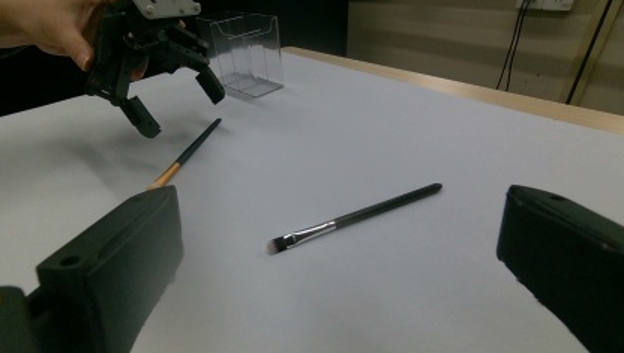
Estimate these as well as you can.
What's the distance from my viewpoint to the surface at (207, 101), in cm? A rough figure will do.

48 centimetres.

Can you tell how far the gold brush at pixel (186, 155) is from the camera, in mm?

The gold brush at pixel (186, 155) sits about 352 millimetres away.

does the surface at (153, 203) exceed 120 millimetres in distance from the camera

No

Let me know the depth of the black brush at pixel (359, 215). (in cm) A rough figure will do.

26 centimetres, roughly.

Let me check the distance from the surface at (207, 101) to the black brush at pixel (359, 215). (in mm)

Best guess: 327 millimetres.

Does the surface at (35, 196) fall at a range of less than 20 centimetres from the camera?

No

